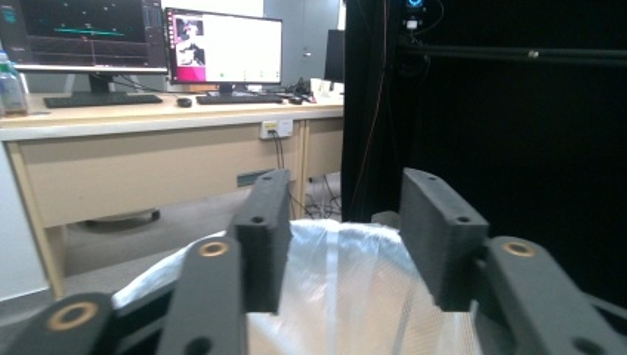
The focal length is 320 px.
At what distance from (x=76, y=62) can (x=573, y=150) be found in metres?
1.949

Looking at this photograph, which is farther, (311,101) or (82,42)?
(311,101)

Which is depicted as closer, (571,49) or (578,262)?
(571,49)

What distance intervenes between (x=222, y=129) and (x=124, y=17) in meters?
0.662

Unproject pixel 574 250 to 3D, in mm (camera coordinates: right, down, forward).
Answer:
(872, 244, 1065)

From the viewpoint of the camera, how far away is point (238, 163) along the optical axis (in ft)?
5.134

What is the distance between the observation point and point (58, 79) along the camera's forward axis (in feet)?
5.412

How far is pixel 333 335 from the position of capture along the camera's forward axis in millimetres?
278

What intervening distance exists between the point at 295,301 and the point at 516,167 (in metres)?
1.191

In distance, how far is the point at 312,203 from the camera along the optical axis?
2143mm

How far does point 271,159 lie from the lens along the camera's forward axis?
165.3cm

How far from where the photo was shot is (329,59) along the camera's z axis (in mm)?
2276

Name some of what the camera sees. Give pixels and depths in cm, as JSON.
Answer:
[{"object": "bag", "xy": [348, 295], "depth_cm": 27.8}]

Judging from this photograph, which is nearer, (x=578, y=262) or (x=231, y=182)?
(x=578, y=262)

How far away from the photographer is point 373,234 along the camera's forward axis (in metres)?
0.274

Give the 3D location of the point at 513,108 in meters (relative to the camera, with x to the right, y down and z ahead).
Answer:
(0.726, -0.251, 1.157)

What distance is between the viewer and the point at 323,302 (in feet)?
0.918

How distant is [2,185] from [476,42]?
69.57 inches
